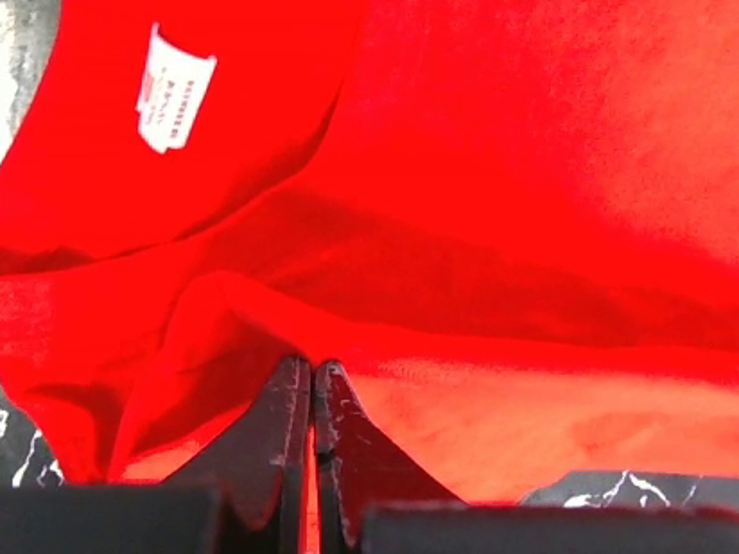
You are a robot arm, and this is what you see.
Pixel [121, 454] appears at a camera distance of 8.7 in.
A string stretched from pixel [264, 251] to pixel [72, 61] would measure 3.1 in.
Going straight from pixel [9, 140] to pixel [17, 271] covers 1.5 in.
